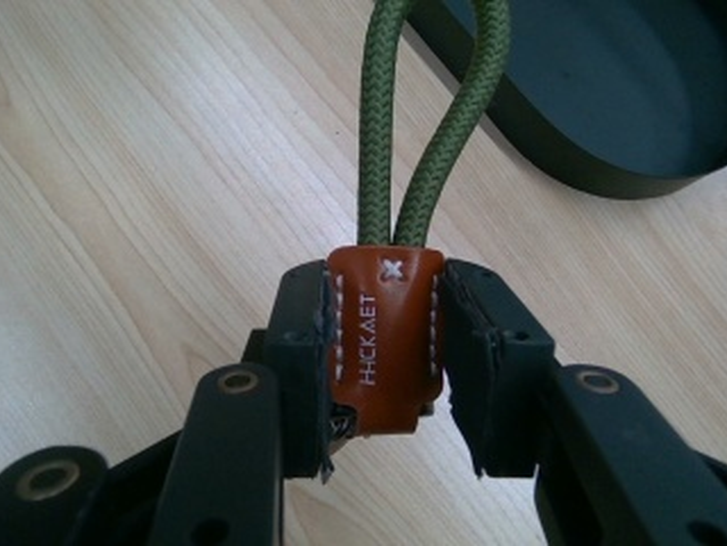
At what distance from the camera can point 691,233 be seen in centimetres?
25.5

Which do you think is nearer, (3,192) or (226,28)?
(3,192)

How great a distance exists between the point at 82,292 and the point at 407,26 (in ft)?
0.669

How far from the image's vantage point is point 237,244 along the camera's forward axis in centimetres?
22.0

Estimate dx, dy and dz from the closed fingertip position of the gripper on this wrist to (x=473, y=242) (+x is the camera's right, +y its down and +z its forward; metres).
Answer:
(0.048, -0.021, 0.124)

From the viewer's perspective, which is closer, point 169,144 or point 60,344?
point 60,344

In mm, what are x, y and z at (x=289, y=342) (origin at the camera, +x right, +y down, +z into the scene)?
(-11, 10, 74)

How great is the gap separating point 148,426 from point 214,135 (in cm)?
13.2

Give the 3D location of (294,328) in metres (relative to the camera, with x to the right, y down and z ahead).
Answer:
(-0.011, 0.009, 0.078)

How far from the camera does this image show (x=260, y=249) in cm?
22.1

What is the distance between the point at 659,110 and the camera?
0.267m

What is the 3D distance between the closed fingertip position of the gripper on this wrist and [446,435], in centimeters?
12.6

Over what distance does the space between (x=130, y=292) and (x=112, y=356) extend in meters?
0.028

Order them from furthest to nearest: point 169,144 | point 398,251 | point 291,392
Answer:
point 169,144, point 398,251, point 291,392

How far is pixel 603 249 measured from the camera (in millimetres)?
246

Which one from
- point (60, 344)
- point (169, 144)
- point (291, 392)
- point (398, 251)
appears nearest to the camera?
point (291, 392)

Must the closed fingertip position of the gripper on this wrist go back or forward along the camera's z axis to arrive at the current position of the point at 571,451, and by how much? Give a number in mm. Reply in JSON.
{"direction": "back", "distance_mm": 48}

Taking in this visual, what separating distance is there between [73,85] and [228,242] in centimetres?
10.5

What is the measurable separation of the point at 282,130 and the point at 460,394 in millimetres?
179

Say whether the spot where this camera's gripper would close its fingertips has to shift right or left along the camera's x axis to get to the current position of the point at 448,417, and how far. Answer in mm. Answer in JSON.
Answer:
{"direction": "right", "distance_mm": 33}

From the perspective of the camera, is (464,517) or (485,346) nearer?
(485,346)

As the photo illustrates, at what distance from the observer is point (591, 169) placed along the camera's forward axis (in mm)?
232

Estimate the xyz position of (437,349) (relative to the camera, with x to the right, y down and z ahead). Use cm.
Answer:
(1.5, 1.5, 9.9)

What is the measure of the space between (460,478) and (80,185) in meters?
0.211

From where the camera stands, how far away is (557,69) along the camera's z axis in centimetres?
26.3

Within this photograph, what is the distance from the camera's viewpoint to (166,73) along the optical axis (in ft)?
0.761

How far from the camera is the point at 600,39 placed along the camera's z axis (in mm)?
271
